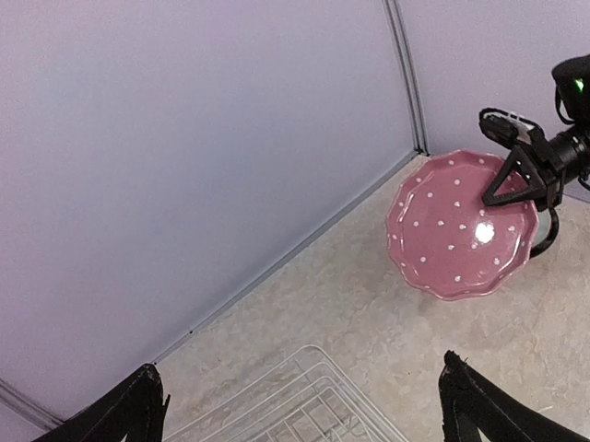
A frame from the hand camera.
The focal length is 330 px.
**what side of the dish rack at (304, 401) is the gripper on, horizontally speaking, in this image?
a: left
b: right**
a

**Left or right: which lateral move takes the gripper away from the dotted plate at (455, 248)?
a: right
b: left**
b

**Looking at the photo, should the gripper move up or down to decrease its distance from the dish rack at (304, 401)?
a: up
b: down**
b

**If the robot picked up the dotted plate at (455, 248), which way would it have to carry it in the image to reach the dish rack at (304, 401), down or up?
a: down
b: up**
a

